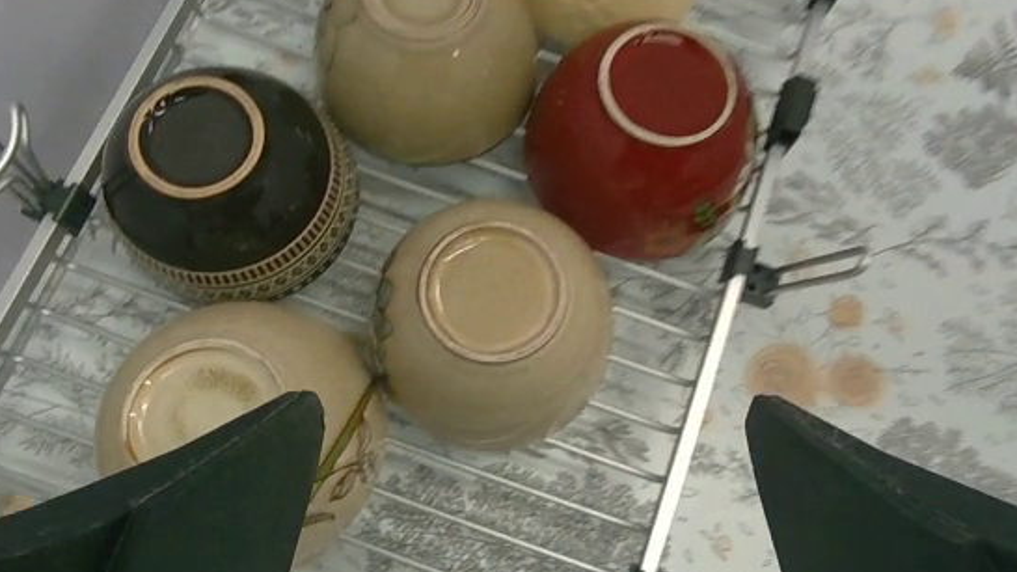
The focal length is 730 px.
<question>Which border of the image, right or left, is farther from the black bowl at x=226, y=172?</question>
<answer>right</answer>
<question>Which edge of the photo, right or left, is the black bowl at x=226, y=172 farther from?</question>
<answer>right</answer>
